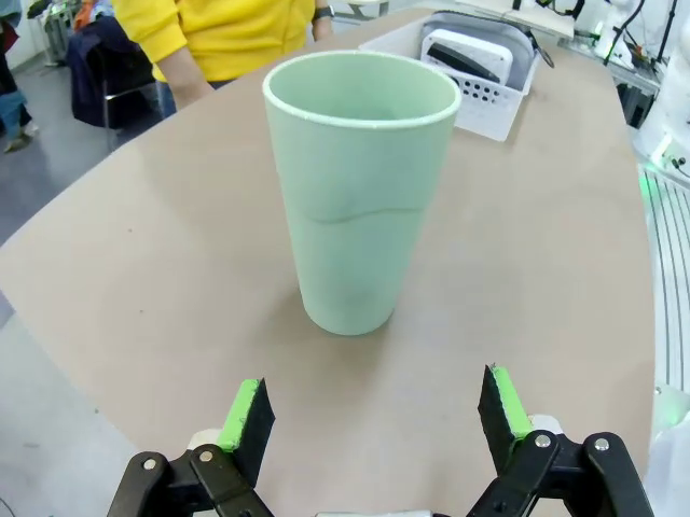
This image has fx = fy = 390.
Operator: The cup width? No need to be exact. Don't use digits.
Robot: seven centimetres
